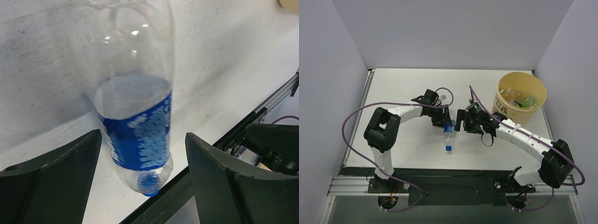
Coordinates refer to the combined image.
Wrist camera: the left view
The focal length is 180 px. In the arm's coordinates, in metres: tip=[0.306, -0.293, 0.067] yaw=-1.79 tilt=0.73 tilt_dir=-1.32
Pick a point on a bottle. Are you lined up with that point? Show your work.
Bottle: at (136, 126)
Going straight down, the gripper lands at: (142, 135)
Error right in the picture ≈ -0.007 m
Error up in the picture ≈ 0.014 m
Picture right, in the arm's axes = (cos(yaw), sin(yaw)) = (cos(-1.79), sin(-1.79)) = (-0.217, -0.976)
Picture up, in the arm's axes = (-sin(yaw), cos(yaw)) = (0.976, -0.217)
Move = error right × picture right + error up × picture up = -0.007 × (-0.217, -0.976) + 0.014 × (0.976, -0.217) = (0.015, 0.004) m
New position = tip + move = (0.306, -0.293) + (0.015, 0.004) = (0.321, -0.289) m
Length of the move = √(0.015² + 0.004²) = 0.016 m
Lined up (within 0.02 m)? 0.016 < 0.02, so yes
